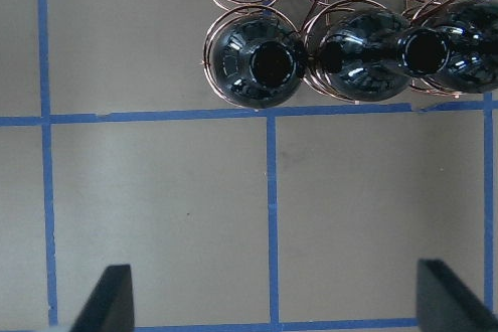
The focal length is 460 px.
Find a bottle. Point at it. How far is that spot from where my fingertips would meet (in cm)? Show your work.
Where the fingertips would meet: pixel (271, 272), depth: about 16.0 cm
Bottle: pixel (492, 44), depth: about 30.5 cm
Forward = object depth - fingertip depth = 30.5 - 16.0 = 14.5 cm
Right of the fingertips: about 15.5 cm
Down from the fingertips: about -9.5 cm
Total distance = sqrt(forward^2 + right^2 + down^2) = sqrt(14.5^2 + 15.5^2 + (-9.5)^2) = 23.3 cm
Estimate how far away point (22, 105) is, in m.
0.50
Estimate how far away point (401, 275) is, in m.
0.51
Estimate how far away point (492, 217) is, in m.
0.51
